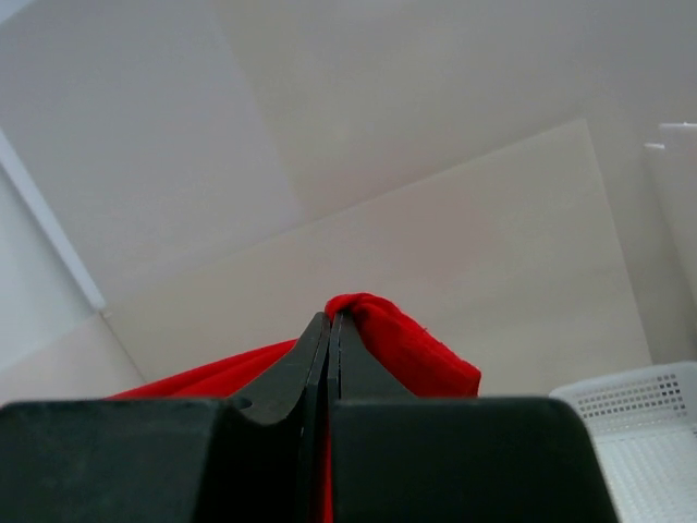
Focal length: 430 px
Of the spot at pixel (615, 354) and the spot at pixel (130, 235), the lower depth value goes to the spot at pixel (615, 354).
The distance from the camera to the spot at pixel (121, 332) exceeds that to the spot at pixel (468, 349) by 22cm.
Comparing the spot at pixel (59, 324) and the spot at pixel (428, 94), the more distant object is the spot at pixel (59, 324).
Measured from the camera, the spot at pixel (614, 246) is 75cm away.
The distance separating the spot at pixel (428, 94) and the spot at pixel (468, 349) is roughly 50cm.
